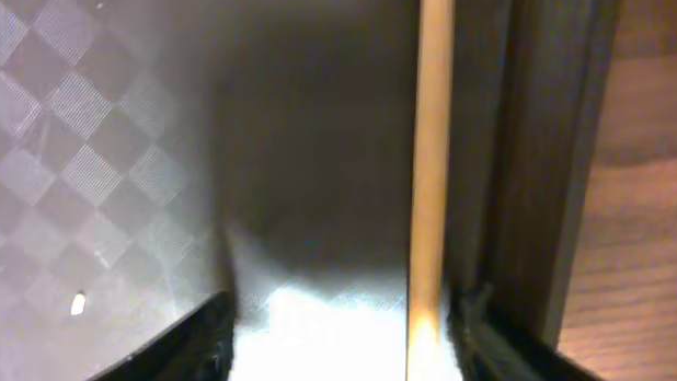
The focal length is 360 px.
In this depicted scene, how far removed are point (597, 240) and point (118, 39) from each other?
13.1 centimetres

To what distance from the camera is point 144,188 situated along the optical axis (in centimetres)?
9.2

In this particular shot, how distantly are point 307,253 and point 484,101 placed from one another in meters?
0.058

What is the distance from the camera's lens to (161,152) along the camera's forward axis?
0.090m

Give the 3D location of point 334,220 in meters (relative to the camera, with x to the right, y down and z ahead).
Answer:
(-0.001, 0.008, 0.093)

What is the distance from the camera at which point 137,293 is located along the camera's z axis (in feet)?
0.326

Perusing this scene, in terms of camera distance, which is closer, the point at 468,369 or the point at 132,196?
the point at 468,369

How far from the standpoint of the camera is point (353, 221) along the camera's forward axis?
0.093 meters

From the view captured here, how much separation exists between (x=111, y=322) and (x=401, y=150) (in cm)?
9.6

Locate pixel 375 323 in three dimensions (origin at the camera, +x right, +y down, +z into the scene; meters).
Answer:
(0.010, 0.037, 0.100)

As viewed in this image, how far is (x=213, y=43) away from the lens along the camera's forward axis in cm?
8.4

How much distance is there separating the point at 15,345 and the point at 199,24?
109 millimetres

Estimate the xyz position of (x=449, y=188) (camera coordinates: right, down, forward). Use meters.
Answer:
(0.028, 0.000, 0.088)

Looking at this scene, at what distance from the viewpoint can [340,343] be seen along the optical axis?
0.101m

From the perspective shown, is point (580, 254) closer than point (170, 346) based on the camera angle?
No

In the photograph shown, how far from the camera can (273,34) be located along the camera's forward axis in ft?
0.272

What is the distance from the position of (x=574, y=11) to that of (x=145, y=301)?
13.1 cm

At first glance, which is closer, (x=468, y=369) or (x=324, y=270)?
(x=468, y=369)

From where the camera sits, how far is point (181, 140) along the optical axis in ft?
0.293

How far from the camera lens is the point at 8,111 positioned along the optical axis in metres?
0.089

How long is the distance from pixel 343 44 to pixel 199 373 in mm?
81
